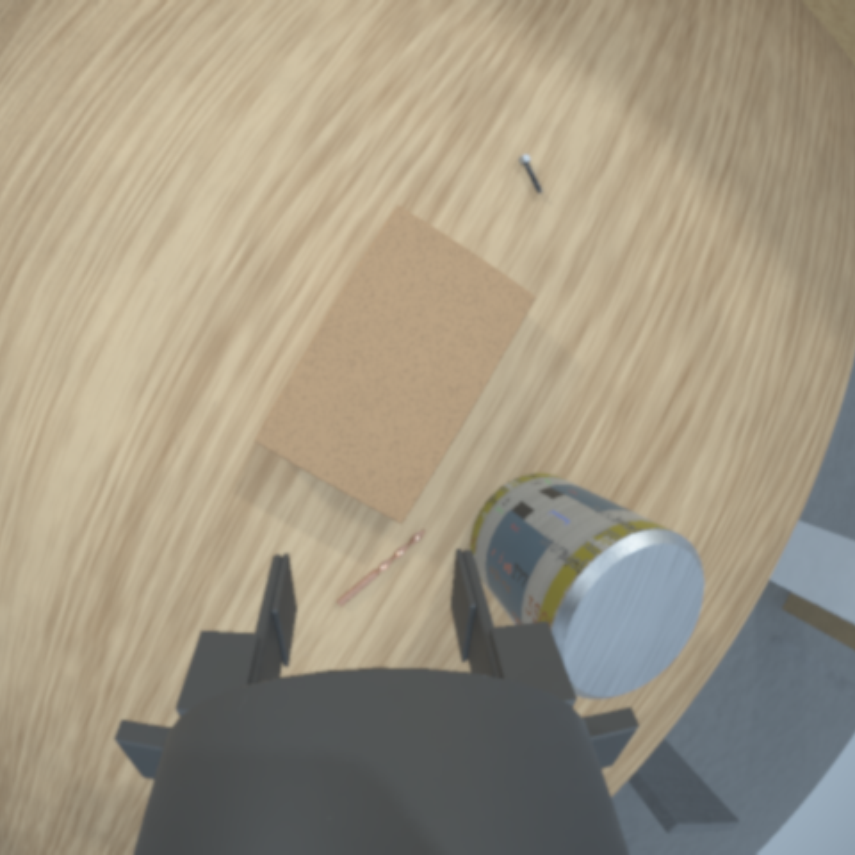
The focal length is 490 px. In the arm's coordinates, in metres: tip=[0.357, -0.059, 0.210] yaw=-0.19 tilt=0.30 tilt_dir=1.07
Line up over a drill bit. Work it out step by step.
Drill bit: pixel (380, 569)
Going straight down, the gripper lands at: (349, 486)
Offset right in the picture ≈ 0.014 m
Offset up in the picture ≈ -0.046 m
Picture right, in the arm's axes = (cos(yaw), sin(yaw)) = (cos(-0.19), sin(-0.19)) = (0.982, -0.189)
Picture up, in the arm's axes = (-sin(yaw), cos(yaw)) = (0.189, 0.982)
Move = offset right × picture right + offset up × picture up = 0.014 × (0.982, -0.189) + (-0.046) × (0.189, 0.982) = (0.005, -0.048) m
Target = tip + move = (0.357, -0.059) + (0.005, -0.048) = (0.362, -0.107) m
Distance to move = √(0.005² + (-0.048)²) = 0.048 m
Lined up to begin with (within 0.02 m)? 0.048 ≥ 0.02, so no
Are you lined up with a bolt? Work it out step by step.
Bolt: pixel (526, 164)
Going straight down, the gripper lands at: (349, 486)
Offset right in the picture ≈ 0.101 m
Offset up in the picture ≈ 0.171 m
Picture right, in the arm's axes = (cos(yaw), sin(yaw)) = (cos(-0.19), sin(-0.19)) = (0.982, -0.189)
Picture up, in the arm's axes = (-sin(yaw), cos(yaw)) = (0.189, 0.982)
Move = offset right × picture right + offset up × picture up = 0.101 × (0.982, -0.189) + 0.171 × (0.189, 0.982) = (0.132, 0.149) m
Target = tip + move = (0.357, -0.059) + (0.132, 0.149) = (0.489, 0.090) m
Distance to move = √(0.132² + 0.149²) = 0.199 m
Lined up (within 0.02 m)? 0.199 ≥ 0.02, so no
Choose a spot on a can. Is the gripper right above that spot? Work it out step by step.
Can: pixel (590, 579)
Going straight down, the gripper lands at: (349, 486)
Offset right in the picture ≈ 0.075 m
Offset up in the picture ≈ -0.012 m
Picture right, in the arm's axes = (cos(yaw), sin(yaw)) = (cos(-0.19), sin(-0.19)) = (0.982, -0.189)
Picture up, in the arm's axes = (-sin(yaw), cos(yaw)) = (0.189, 0.982)
Move = offset right × picture right + offset up × picture up = 0.075 × (0.982, -0.189) + (-0.012) × (0.189, 0.982) = (0.071, -0.026) m
Target = tip + move = (0.357, -0.059) + (0.071, -0.026) = (0.428, -0.085) m
Distance to move = √(0.071² + (-0.026)²) = 0.076 m
Lined up (within 0.02 m)? 0.076 ≥ 0.02, so no
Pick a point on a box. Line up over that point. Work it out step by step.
Box: pixel (396, 366)
Going straight down, the gripper lands at: (349, 486)
Offset right in the picture ≈ 0.021 m
Offset up in the picture ≈ 0.060 m
Picture right, in the arm's axes = (cos(yaw), sin(yaw)) = (cos(-0.19), sin(-0.19)) = (0.982, -0.189)
Picture up, in the arm's axes = (-sin(yaw), cos(yaw)) = (0.189, 0.982)
Move = offset right × picture right + offset up × picture up = 0.021 × (0.982, -0.189) + 0.060 × (0.189, 0.982) = (0.032, 0.055) m
Target = tip + move = (0.357, -0.059) + (0.032, 0.055) = (0.389, -0.004) m
Distance to move = √(0.032² + 0.055²) = 0.064 m
Lined up to begin with (within 0.02 m)? 0.064 ≥ 0.02, so no
